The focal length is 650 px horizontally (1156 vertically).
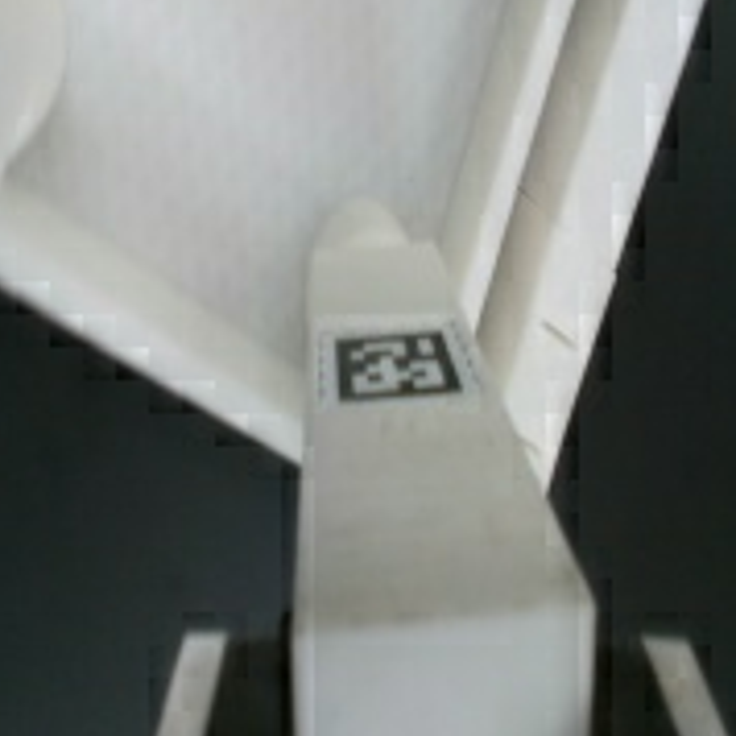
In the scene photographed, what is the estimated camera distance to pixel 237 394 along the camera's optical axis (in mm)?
172

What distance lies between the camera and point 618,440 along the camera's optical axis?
230 millimetres

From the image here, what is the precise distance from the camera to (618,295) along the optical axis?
21.9 cm

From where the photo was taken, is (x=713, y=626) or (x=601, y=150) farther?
(x=713, y=626)

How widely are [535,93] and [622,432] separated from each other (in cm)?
9.0

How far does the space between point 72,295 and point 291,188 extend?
61 mm

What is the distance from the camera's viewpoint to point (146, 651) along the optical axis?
213 millimetres

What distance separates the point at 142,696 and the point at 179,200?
0.307 feet

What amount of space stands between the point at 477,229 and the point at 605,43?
0.044 meters

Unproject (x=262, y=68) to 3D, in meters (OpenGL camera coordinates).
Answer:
(-0.029, 0.047, -0.182)

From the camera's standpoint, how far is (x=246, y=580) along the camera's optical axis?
21.4cm

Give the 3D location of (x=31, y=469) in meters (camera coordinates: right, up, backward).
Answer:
(-0.098, -0.017, -0.195)

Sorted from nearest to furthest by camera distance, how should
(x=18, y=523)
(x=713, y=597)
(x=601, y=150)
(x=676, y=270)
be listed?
(x=601, y=150)
(x=18, y=523)
(x=676, y=270)
(x=713, y=597)

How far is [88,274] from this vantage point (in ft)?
0.538

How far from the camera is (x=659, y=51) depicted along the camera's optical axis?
17.2 centimetres

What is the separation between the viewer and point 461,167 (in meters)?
0.197

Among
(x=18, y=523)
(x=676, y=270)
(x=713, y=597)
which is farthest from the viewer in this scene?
(x=713, y=597)

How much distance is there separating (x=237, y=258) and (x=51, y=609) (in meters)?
0.085

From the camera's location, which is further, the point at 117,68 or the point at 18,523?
the point at 18,523

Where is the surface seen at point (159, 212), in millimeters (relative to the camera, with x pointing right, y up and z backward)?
(-59, 25, -185)

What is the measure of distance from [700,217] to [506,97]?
0.278ft

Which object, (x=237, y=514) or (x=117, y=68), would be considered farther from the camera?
(x=237, y=514)

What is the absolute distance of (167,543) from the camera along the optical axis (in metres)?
0.207
